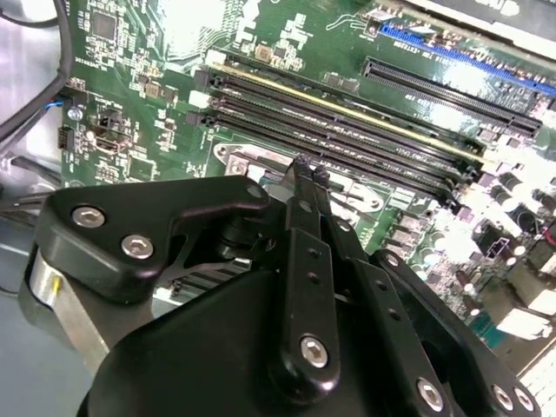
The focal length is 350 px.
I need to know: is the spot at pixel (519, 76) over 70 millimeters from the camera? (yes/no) yes
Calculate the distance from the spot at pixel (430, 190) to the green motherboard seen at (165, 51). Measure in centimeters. 16.0 centimeters
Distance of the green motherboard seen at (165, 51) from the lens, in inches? 7.0 inches
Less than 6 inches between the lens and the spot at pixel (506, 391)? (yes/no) yes
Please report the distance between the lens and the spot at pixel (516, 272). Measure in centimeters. 20.6 centimeters
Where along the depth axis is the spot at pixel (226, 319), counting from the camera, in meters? 0.069 meters
